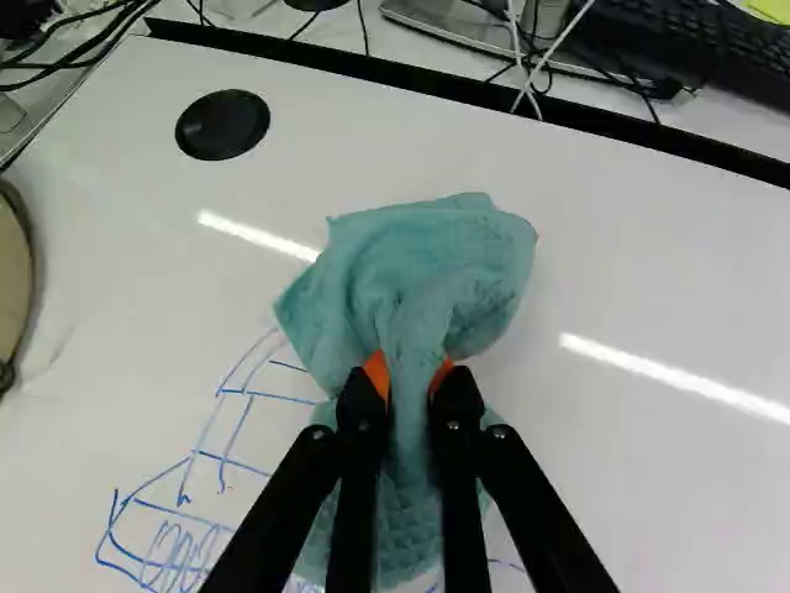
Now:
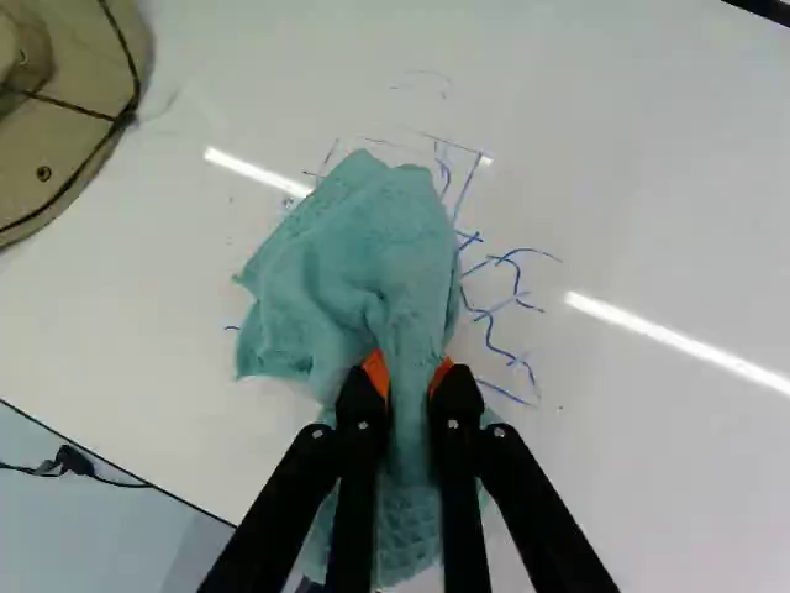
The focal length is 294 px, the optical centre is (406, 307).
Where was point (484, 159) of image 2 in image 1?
hidden
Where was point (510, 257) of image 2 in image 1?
hidden
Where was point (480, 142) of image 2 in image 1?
hidden
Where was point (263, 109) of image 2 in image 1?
[164, 361]
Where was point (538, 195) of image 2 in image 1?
hidden
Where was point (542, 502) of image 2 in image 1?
on the gripper
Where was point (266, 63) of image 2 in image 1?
[171, 296]
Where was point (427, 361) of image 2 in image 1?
moved
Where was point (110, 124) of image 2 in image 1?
out of view
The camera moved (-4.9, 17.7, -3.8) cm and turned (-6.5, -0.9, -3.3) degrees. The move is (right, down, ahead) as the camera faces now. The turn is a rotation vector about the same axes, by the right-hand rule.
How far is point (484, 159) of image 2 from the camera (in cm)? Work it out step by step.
Same point in image 1: hidden, so can't triangulate
Depth by eye ≈ 24.1 cm
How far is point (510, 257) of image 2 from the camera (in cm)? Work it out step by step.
Same point in image 1: hidden, so can't triangulate
Depth by eye ≈ 22.4 cm
